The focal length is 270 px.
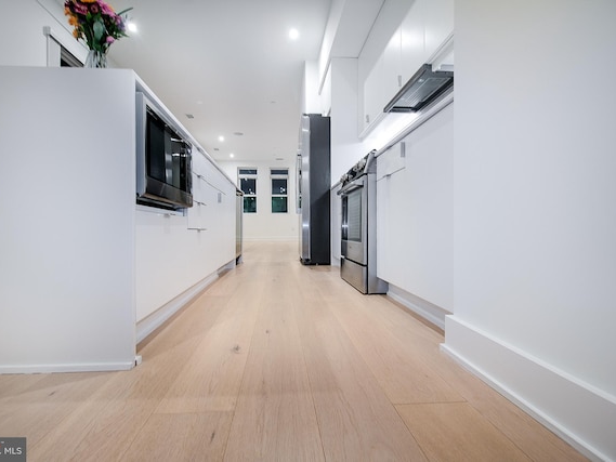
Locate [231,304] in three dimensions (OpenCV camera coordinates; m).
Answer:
(-0.49, 0.47, 1.71)

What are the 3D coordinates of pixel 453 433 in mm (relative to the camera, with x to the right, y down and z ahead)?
(329, 461, 634)

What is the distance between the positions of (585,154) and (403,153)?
39.1 inches

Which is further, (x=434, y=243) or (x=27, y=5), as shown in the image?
(x=27, y=5)

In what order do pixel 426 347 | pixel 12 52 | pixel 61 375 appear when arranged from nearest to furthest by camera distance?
pixel 61 375, pixel 426 347, pixel 12 52

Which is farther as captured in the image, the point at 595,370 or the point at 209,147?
the point at 209,147

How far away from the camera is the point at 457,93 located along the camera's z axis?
1.03 m

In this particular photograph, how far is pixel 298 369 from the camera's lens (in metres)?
0.92

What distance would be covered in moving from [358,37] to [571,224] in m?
3.27

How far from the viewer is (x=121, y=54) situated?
12.8 feet

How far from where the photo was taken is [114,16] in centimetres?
109

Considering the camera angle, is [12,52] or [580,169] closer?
[580,169]

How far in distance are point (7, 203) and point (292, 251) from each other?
4.82m

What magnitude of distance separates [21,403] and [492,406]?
4.15ft

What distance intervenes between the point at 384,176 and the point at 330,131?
2.00 metres

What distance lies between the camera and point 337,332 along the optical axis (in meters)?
1.26

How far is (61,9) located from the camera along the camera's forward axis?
2.73 m

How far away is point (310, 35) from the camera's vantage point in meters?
3.62

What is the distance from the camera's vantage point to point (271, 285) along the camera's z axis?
2.31 m

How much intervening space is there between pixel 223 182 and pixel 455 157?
6.50 feet

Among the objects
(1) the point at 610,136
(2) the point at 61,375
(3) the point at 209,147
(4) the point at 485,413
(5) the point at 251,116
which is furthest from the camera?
(3) the point at 209,147

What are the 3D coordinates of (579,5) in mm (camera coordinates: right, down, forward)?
(578, -481, 604)

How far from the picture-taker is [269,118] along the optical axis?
6210 millimetres
